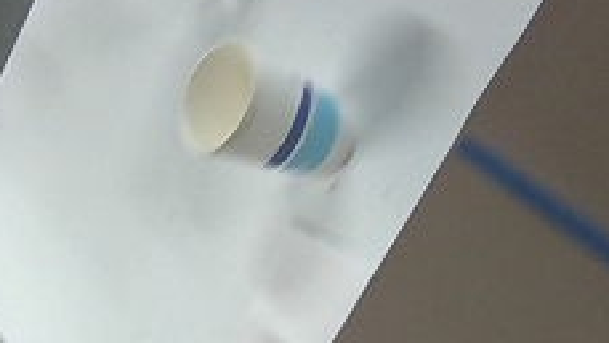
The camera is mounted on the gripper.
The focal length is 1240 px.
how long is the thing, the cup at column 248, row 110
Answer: 3.9 in.
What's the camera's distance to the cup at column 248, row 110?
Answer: 29.3 in.
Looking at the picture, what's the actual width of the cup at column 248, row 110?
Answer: 2.3 in.
